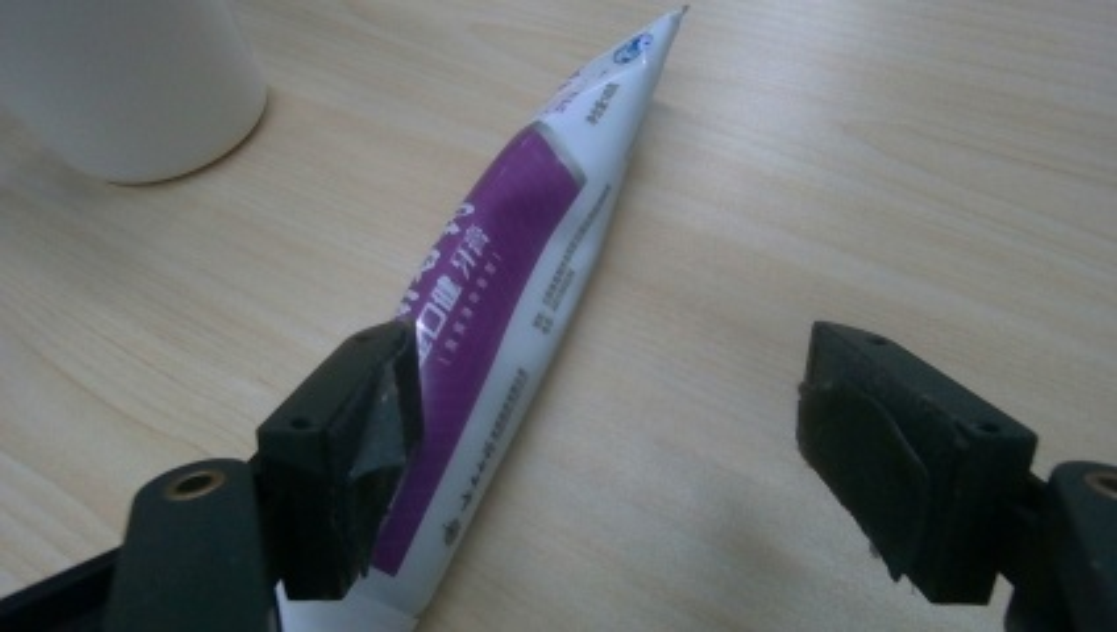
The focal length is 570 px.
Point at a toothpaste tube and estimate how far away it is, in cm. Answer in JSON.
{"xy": [491, 298], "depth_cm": 12.5}
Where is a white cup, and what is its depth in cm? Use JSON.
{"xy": [133, 85], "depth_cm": 16.0}
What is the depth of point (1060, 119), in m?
0.183
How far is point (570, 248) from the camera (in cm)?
14.1
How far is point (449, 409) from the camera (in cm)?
11.3
